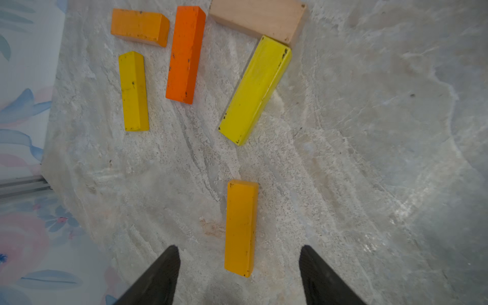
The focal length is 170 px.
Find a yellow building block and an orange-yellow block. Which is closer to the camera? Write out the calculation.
Yellow building block: at (131, 60), depth ~ 21.0 cm
Orange-yellow block: at (190, 15), depth ~ 17.2 cm
Compare the depths: 17.2 < 21.0
Closer: orange-yellow block
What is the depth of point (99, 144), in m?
0.28
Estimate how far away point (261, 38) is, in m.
0.15
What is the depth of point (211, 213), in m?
0.20
